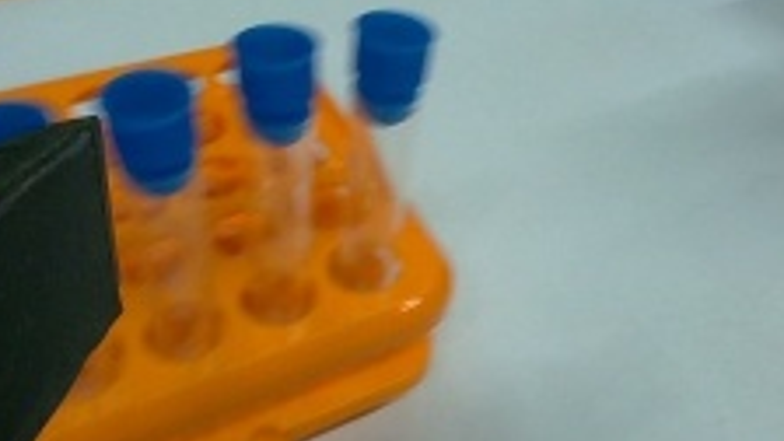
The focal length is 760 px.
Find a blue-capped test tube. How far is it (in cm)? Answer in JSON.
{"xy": [393, 36], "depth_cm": 14.9}
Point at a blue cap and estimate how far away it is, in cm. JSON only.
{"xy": [148, 96], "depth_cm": 12.9}
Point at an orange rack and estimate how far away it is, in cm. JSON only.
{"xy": [169, 421], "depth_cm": 16.3}
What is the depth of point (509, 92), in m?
0.331
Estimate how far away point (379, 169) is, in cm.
16.6
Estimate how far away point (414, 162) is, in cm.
29.2
